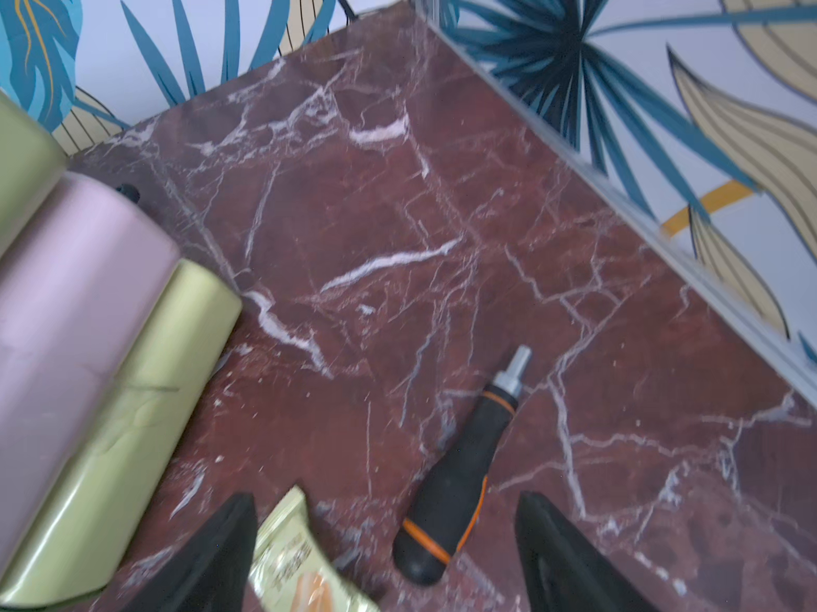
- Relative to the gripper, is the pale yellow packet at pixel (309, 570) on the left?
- Yes.
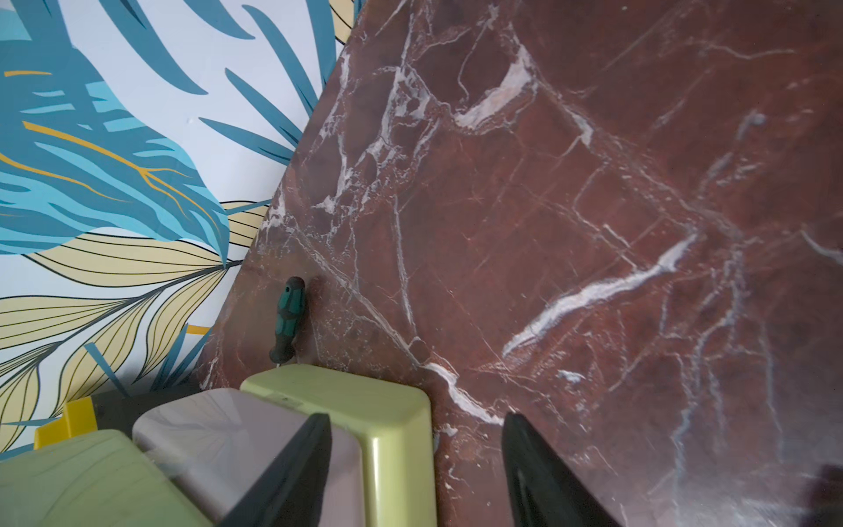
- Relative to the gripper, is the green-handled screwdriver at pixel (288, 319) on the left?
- Yes.
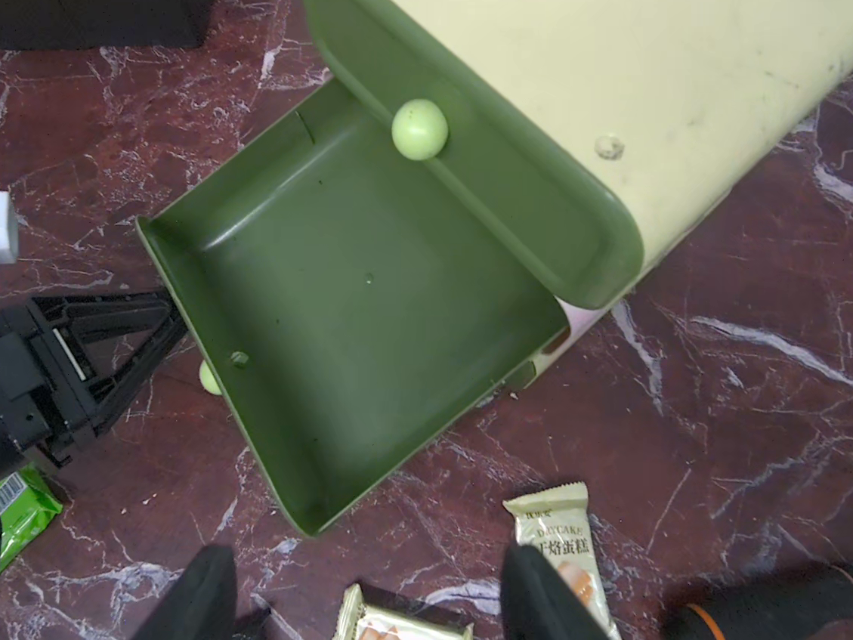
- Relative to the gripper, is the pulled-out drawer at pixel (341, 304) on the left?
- Yes.
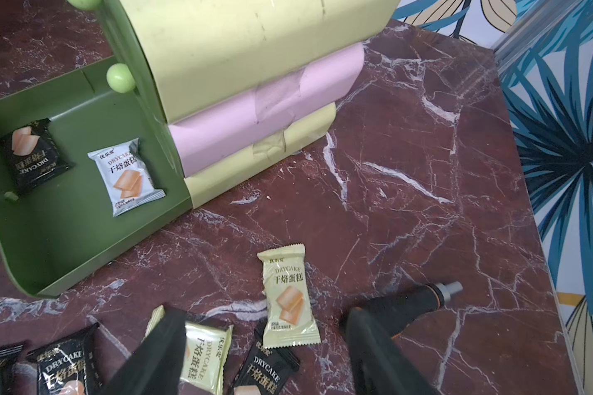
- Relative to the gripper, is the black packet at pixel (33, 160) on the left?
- Yes.
